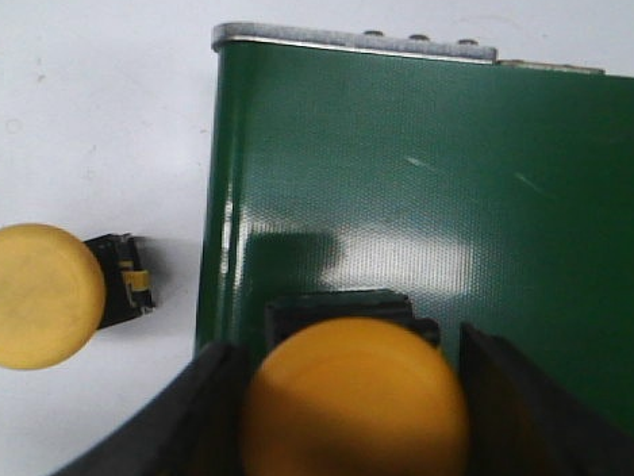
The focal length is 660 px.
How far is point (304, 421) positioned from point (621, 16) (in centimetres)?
23.1

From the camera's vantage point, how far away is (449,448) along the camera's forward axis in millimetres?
112

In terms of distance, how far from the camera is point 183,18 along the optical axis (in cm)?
25.8

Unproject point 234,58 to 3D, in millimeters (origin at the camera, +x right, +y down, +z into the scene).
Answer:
(-23, -50, 188)

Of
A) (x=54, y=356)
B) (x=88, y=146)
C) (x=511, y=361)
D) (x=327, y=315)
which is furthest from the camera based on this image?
(x=88, y=146)

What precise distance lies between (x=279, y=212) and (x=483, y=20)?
0.438ft

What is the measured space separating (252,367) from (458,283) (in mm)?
63

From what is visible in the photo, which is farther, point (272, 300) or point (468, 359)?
point (272, 300)

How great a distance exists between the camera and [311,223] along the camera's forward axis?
0.187 m

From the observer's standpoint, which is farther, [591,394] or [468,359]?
[591,394]

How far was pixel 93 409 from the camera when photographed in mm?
251

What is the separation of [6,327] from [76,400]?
8.3cm

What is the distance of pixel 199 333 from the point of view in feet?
0.621

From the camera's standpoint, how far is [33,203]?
25.3 centimetres

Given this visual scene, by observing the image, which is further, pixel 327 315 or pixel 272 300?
pixel 272 300

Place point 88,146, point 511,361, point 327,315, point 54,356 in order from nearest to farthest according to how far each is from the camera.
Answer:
point 511,361 → point 327,315 → point 54,356 → point 88,146

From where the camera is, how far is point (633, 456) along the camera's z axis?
7.9 cm

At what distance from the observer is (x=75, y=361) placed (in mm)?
251

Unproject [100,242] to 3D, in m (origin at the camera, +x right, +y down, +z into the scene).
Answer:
(-0.069, 0.001, 0.218)

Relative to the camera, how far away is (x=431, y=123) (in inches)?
7.43

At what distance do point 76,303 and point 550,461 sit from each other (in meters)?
0.133

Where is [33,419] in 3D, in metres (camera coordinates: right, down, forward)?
(-0.103, 0.066, 0.250)

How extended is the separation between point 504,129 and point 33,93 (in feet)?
0.572
